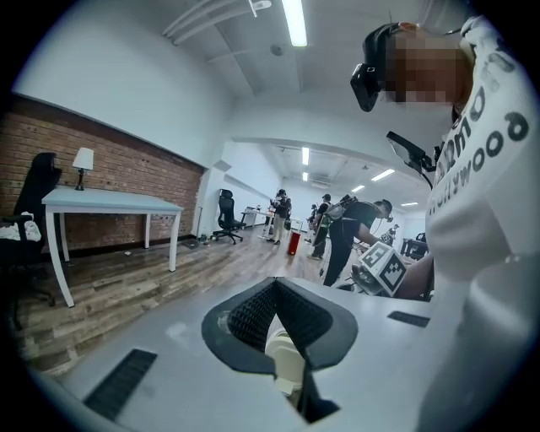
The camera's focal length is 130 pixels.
Does the surface at (215, 224) lie farther from the camera than the surface at (254, 164)? Write 1 for yes and 0 for no.
0

I want to know how far the surface at (283, 161) is from the camera.
5.10 metres

Tell me how far into the scene the surface at (288, 136) sits, measured from the camera.
1.93 metres

Distance from camera to the surface at (360, 224): does it exceed 0.5 metres? Write 1 for yes and 0 for no.
1

Estimate depth: the surface at (354, 109).
1.59 metres

Can you tell how far the surface at (224, 192) is from the camera?
2.51 metres

